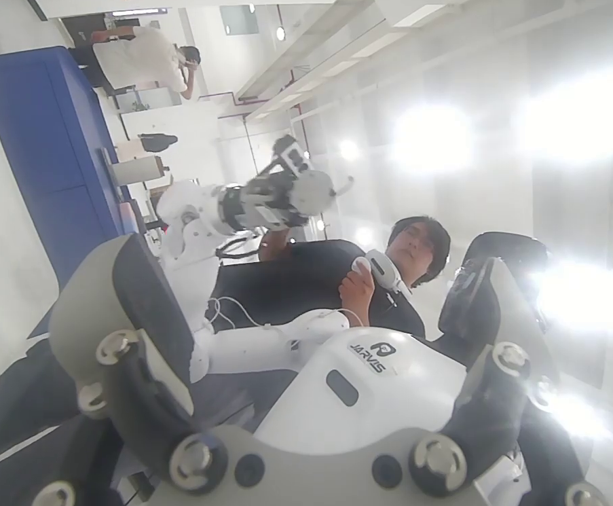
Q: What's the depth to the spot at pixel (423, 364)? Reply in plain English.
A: From the viewpoint of this photo, the spot at pixel (423, 364) is 0.44 meters away.
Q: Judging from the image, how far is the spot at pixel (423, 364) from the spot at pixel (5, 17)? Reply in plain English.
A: distance from the spot at pixel (423, 364) to the spot at pixel (5, 17) is roughly 4.37 meters
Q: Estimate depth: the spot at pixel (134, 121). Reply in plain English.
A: The depth at the spot at pixel (134, 121) is 6.38 meters.
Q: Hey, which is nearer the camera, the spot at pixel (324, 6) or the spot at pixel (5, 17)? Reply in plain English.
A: Depth-wise, of the spot at pixel (324, 6) and the spot at pixel (5, 17), the nearer is the spot at pixel (5, 17).
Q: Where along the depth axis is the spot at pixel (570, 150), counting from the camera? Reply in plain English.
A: The spot at pixel (570, 150) sits 4.12 meters from the camera.
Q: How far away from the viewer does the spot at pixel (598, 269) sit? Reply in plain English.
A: Seen from the camera, the spot at pixel (598, 269) lies at a depth of 4.26 meters.
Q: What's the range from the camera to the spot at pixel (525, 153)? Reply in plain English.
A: The spot at pixel (525, 153) is at a depth of 4.53 meters.
